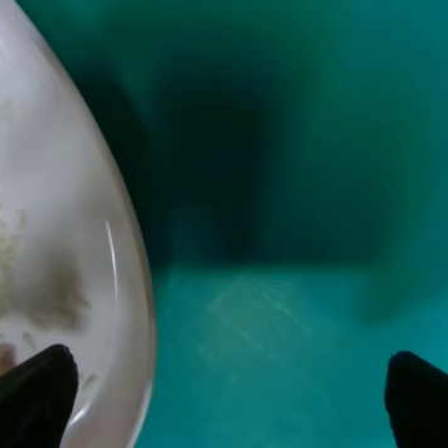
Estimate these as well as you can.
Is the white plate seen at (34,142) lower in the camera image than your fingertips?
no

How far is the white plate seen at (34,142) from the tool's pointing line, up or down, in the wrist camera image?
up: 1.9 in

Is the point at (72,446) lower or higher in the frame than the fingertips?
lower

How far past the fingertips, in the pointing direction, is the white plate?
about 0.9 in

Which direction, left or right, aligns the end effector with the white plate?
left

